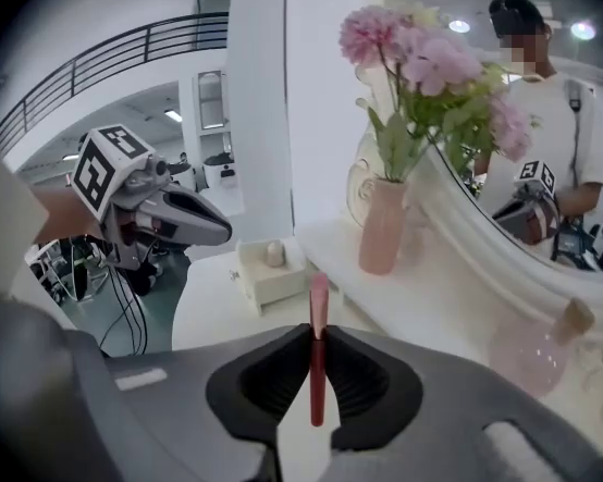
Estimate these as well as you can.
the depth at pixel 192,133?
81.3in
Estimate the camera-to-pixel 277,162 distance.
29.1in
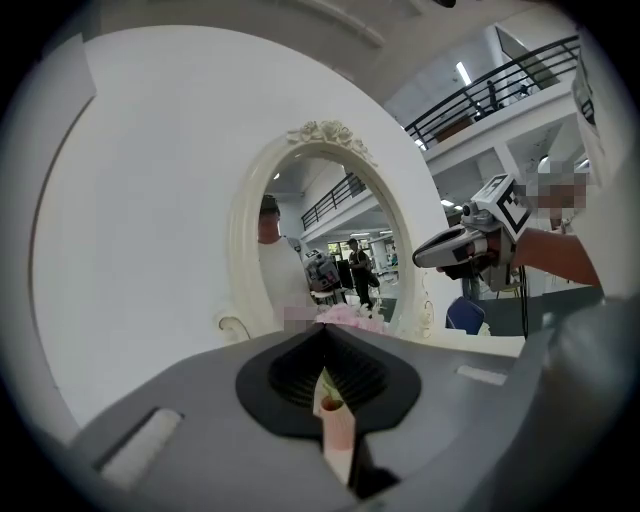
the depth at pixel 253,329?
7.9in
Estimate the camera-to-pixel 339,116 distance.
15.9in
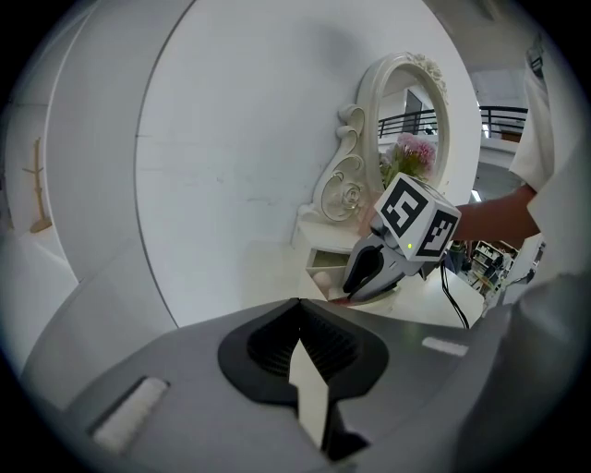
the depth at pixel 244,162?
11.8in
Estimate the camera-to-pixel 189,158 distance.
10.3in
